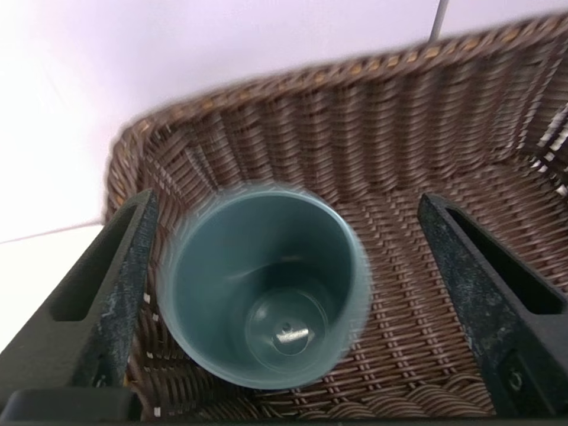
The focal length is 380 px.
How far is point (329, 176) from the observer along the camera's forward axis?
0.849 ft

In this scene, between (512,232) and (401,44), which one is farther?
(512,232)

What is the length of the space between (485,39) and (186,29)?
0.525ft

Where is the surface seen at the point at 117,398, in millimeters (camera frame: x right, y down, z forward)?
(-27, 30, 60)

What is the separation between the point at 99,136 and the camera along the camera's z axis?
0.228m

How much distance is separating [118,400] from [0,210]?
28.3 cm

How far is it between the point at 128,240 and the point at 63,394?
4.3 centimetres

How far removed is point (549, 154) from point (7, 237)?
1.363ft

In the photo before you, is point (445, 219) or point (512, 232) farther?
point (512, 232)

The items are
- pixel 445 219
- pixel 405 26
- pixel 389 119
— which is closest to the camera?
pixel 445 219

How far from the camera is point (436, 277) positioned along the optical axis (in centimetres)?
24.8

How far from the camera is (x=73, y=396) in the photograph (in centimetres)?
5.9

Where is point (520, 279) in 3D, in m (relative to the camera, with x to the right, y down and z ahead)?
(0.054, 0.015, 0.092)

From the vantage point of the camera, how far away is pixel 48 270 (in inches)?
11.50

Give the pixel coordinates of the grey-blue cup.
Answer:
[264,290]

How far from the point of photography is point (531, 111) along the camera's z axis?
0.254 metres

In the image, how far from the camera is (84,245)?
30.2 cm

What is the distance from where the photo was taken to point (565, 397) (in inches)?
2.69
